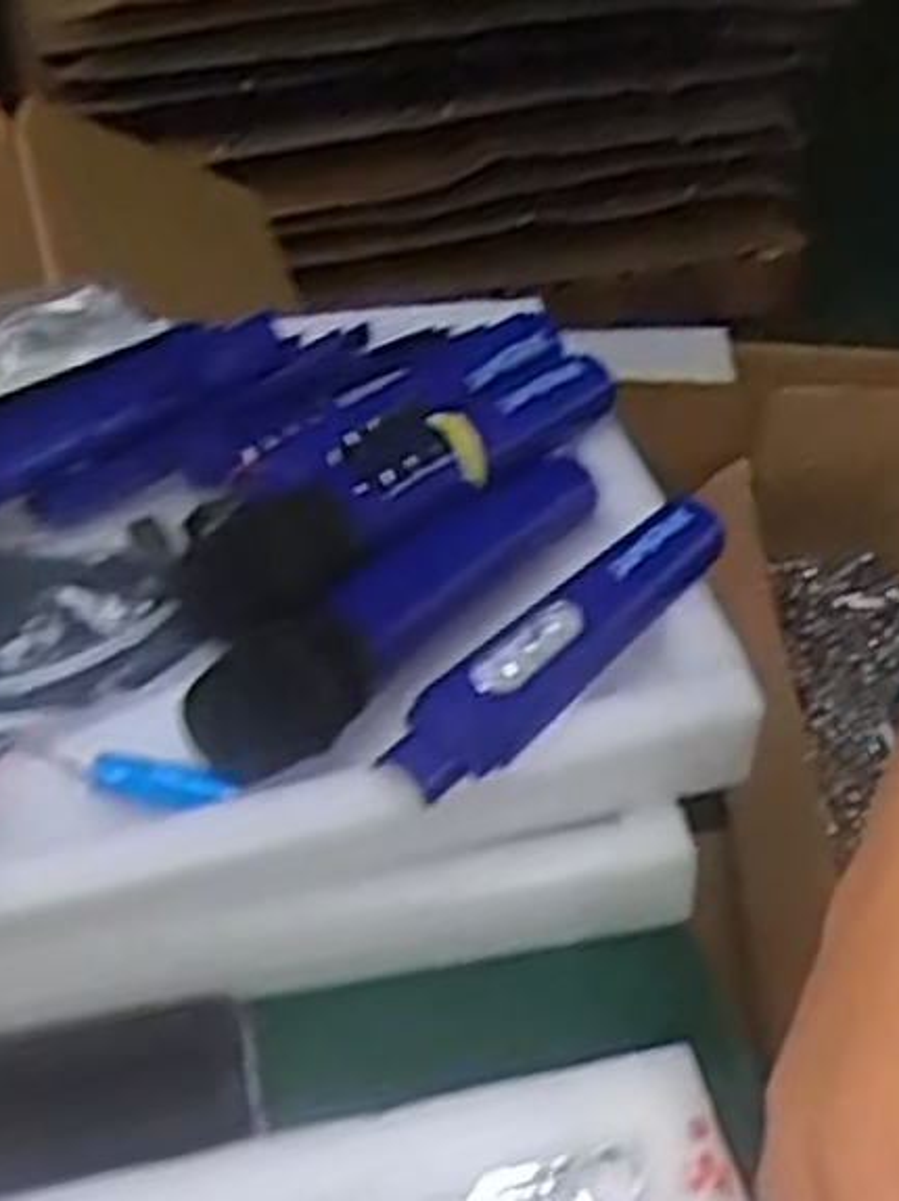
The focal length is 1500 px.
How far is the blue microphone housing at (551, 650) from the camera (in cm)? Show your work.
Opposite edges: (403, 773), (723, 528)
Real size ≈ 14.4 cm
Size in the image = √((723 − 403)² + (773 − 528)²) = 403 px
Distance = focal length × real size ÷ size in the image = 1500 × 14.4 ÷ 403 = 53.6 cm
